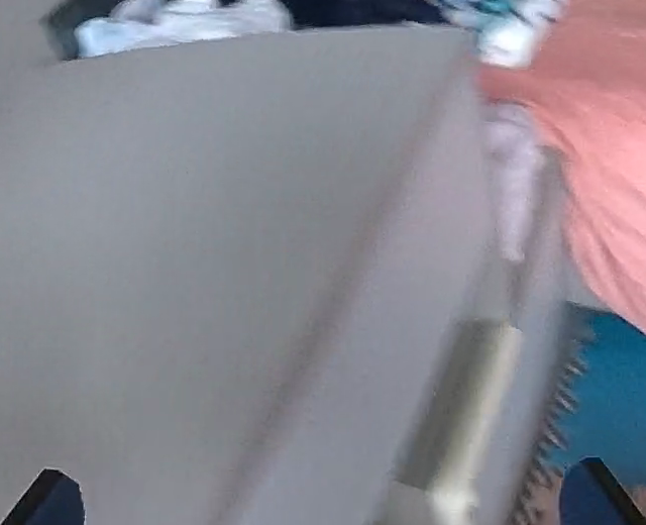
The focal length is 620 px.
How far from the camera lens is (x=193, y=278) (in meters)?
0.293

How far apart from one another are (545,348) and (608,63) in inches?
15.79

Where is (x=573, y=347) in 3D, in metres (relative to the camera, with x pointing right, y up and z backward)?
(0.436, -0.143, -1.005)

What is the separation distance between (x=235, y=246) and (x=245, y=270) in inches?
0.72

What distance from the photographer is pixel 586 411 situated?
925mm

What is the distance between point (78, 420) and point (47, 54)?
530 mm

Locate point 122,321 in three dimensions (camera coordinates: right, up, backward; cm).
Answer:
(-9.7, -2.8, -28.9)

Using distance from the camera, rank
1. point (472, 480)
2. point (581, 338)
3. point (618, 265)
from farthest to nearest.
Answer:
point (581, 338) → point (618, 265) → point (472, 480)

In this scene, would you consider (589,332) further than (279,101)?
Yes

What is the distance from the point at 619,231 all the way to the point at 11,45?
77.7 centimetres

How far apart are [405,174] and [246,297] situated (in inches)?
3.96

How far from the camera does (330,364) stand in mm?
261

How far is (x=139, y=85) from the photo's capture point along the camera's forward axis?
1.538 ft

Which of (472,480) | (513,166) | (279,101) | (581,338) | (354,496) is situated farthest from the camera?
(581,338)

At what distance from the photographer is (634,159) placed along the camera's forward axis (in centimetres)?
68.7

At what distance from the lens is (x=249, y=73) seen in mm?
417

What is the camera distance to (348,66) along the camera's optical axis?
38.0 centimetres

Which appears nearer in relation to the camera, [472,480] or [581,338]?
[472,480]

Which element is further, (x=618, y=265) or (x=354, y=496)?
(x=618, y=265)

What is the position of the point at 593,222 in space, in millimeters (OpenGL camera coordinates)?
(360, 57, -771)

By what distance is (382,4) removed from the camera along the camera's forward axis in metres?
0.598

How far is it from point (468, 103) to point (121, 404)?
0.269m

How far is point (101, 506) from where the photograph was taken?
223 millimetres
